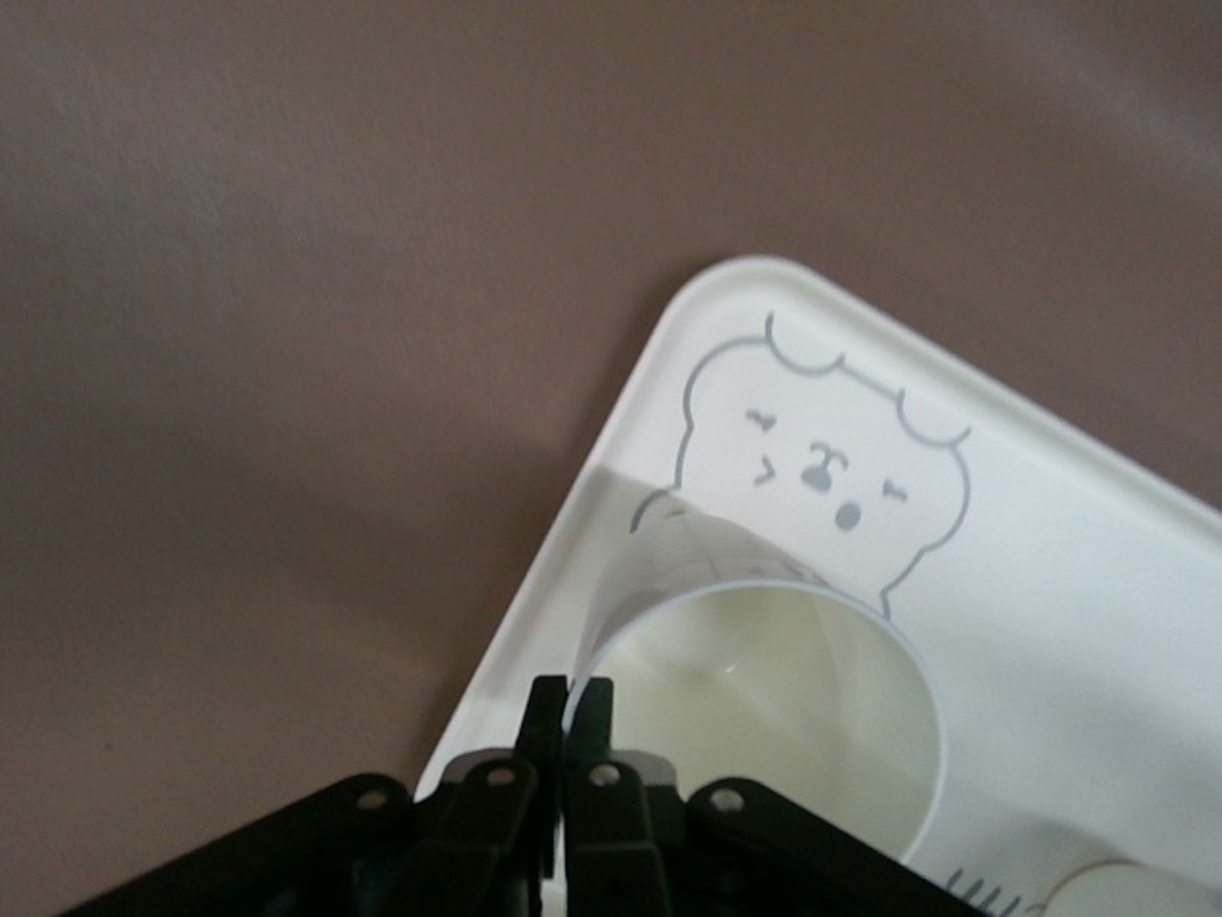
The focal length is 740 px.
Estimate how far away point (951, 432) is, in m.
0.240
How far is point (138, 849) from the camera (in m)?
0.228
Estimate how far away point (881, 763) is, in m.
0.172
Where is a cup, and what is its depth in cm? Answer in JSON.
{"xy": [757, 673], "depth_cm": 22.7}
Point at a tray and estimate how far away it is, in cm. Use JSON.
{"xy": [1051, 574], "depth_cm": 24.9}
